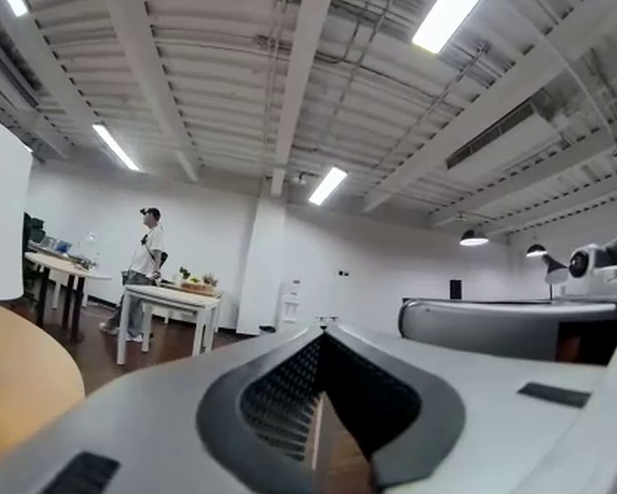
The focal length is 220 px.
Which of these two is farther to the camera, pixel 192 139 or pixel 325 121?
pixel 192 139

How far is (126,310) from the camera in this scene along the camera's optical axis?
1632 mm

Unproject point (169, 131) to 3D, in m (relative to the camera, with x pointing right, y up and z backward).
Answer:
(-1.778, 1.396, -2.305)

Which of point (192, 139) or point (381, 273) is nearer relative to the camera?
point (192, 139)

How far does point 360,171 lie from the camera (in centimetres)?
336.9

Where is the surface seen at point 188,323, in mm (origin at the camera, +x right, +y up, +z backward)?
(-1953, -1290, -3371)

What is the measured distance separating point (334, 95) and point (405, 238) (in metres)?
3.315

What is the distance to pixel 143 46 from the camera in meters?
1.211

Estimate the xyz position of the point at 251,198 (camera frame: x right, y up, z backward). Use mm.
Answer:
(-1025, 862, -3854)

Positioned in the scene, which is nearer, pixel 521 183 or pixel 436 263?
pixel 521 183

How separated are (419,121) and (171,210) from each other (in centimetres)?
395.5

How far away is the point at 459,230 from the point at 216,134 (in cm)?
554.5

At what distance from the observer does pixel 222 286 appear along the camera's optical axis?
3570 mm

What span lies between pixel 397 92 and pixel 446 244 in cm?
397.8

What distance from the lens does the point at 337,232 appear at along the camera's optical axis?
405.0 centimetres

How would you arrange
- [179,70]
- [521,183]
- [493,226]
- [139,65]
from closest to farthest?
[139,65] < [179,70] < [521,183] < [493,226]

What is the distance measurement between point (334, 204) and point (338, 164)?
0.977 metres

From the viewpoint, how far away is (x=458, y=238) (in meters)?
4.745

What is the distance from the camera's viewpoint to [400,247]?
432.4cm

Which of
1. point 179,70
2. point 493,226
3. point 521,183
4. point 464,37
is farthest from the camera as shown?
point 493,226

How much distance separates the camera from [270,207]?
376.0 centimetres

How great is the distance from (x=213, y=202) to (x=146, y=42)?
8.732ft

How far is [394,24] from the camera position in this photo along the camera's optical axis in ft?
3.590
